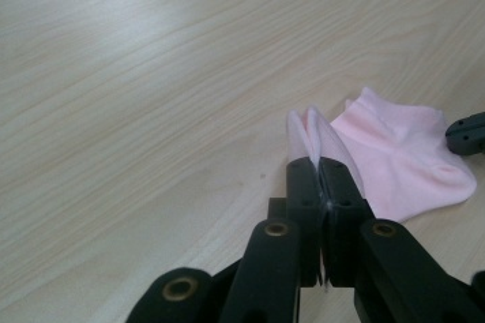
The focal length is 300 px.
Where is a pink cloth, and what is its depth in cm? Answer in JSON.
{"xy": [417, 176], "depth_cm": 19.7}
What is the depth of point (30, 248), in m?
0.16
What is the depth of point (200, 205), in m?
0.18
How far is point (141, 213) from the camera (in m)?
0.17
